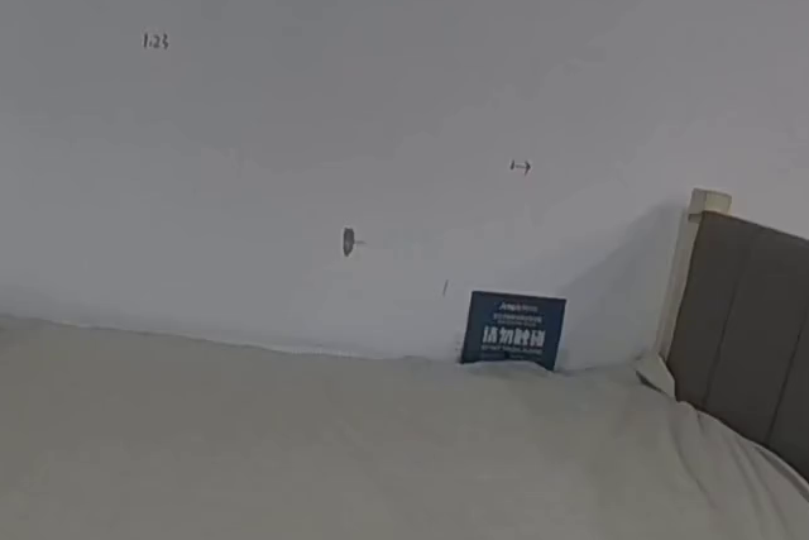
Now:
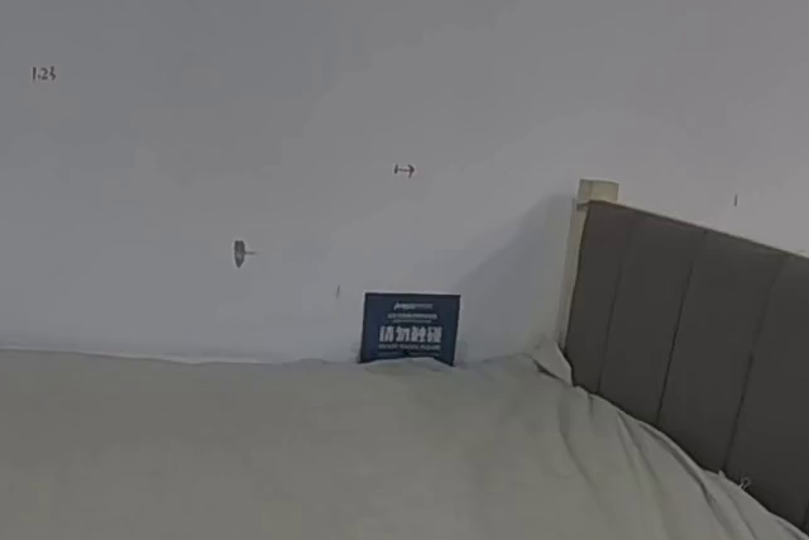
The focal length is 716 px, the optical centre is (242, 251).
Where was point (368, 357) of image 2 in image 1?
[470, 357]
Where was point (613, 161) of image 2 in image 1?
[724, 172]
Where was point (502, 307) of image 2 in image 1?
[607, 315]
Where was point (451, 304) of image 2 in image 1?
[557, 308]
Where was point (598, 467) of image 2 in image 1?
[717, 485]
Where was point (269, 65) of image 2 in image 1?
[392, 48]
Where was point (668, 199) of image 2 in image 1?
[773, 215]
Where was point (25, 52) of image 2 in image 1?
[138, 18]
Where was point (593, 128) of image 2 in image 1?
[707, 137]
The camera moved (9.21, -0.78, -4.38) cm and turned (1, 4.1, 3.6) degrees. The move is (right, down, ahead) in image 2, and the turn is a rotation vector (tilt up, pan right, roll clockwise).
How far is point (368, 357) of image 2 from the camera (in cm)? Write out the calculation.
Same point in image 1: (470, 357)
Lens distortion: too large to triangulate
Depth by eye ≈ 124.7 cm
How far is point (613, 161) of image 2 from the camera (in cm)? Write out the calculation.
Same point in image 1: (724, 172)
Lens distortion: too large to triangulate
Depth by eye ≈ 121.6 cm
